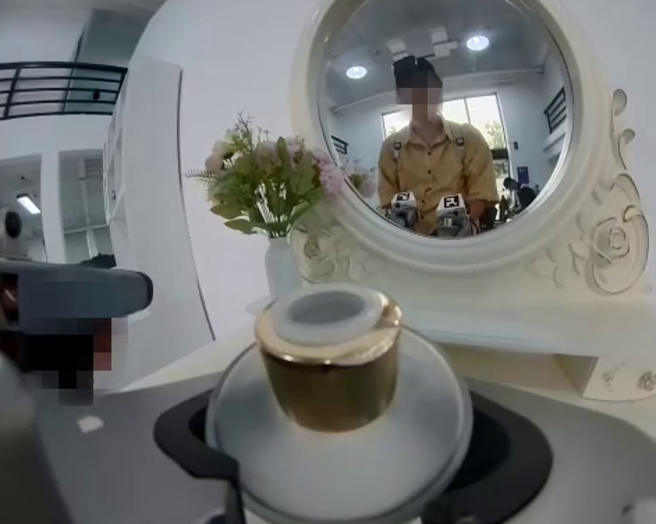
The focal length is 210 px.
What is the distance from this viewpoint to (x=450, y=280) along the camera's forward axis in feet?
0.977

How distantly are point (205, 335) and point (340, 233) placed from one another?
90.3 centimetres

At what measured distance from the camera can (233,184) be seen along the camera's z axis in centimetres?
30.4

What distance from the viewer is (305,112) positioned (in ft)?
1.179

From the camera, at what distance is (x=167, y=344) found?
0.763 meters

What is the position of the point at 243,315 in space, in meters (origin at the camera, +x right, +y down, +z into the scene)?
(-0.311, 0.193, 0.728)

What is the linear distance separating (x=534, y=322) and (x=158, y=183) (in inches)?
46.68

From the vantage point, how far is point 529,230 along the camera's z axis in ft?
0.703

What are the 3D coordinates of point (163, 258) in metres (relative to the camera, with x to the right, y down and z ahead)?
(-0.686, -0.018, 0.764)

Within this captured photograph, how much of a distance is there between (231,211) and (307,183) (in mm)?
140

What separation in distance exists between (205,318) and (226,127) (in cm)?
81.3

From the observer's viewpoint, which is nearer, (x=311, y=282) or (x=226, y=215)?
(x=226, y=215)

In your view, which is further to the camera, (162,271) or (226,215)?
(162,271)

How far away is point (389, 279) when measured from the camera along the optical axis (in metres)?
0.357

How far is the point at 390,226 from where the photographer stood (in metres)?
0.332

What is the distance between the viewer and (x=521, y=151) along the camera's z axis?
212mm

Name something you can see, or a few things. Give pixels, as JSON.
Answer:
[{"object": "gold cap", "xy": [328, 364]}]

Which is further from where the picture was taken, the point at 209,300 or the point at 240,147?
the point at 209,300
